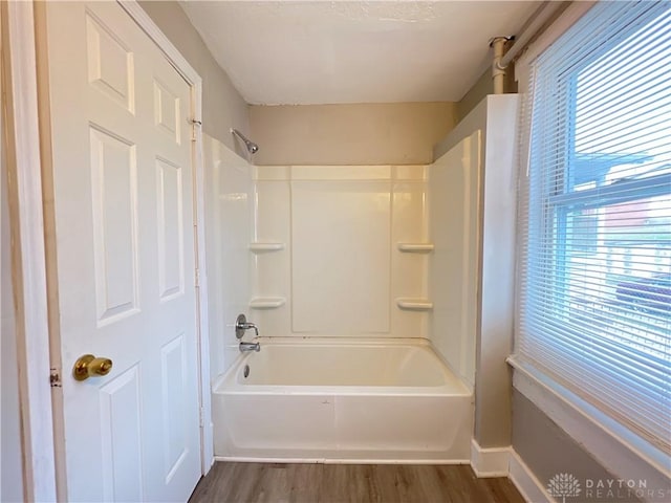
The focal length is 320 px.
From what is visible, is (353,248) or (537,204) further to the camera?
(353,248)

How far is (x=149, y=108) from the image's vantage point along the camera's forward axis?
116 centimetres

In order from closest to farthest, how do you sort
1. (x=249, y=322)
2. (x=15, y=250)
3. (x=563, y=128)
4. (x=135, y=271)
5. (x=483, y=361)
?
(x=15, y=250), (x=135, y=271), (x=563, y=128), (x=483, y=361), (x=249, y=322)

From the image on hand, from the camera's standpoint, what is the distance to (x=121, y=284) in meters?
1.00

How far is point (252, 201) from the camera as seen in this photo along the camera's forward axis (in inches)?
96.3

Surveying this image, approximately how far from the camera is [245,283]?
230 cm

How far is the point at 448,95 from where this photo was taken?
2.32 metres

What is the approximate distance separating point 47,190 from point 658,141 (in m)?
1.62

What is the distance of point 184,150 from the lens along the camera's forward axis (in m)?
1.44

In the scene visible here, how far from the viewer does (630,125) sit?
1.00 m

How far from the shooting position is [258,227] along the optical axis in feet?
8.26

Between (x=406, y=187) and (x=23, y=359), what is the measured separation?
7.41ft

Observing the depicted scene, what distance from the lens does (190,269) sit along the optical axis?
149cm

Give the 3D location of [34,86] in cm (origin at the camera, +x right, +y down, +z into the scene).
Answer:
(-69, -38, 73)

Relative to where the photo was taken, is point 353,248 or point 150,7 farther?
point 353,248

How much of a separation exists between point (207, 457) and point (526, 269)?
72.9 inches

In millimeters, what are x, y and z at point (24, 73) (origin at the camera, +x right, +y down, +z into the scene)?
(-692, -396, 714)

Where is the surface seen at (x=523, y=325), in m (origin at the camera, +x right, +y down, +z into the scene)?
(0.89, 0.35, 1.52)

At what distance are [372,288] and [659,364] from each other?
1.72 metres

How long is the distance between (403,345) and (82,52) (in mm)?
2335

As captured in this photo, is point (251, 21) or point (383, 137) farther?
point (383, 137)

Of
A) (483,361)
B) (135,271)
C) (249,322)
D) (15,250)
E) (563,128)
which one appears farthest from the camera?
(249,322)

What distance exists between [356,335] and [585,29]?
6.94 feet
